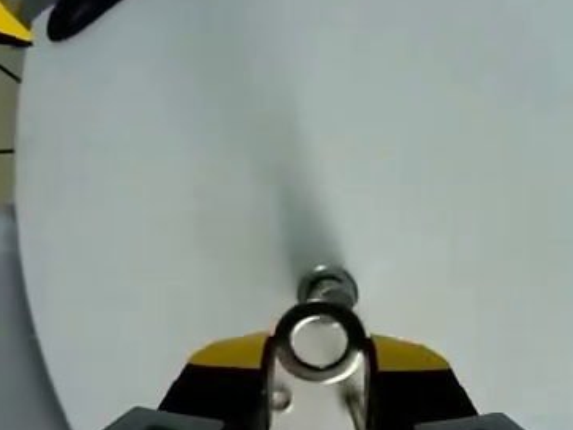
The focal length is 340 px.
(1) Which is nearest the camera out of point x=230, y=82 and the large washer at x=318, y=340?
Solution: The large washer at x=318, y=340 is nearer.
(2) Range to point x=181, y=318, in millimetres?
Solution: Estimated at 212 millimetres.
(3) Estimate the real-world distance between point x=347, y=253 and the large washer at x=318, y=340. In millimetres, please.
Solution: That's roughly 59 millimetres.
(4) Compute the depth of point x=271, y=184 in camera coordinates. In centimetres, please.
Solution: 22 centimetres from the camera.
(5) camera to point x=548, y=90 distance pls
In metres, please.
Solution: About 0.22 metres from the camera.
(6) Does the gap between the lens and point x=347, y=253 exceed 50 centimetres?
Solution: Nope
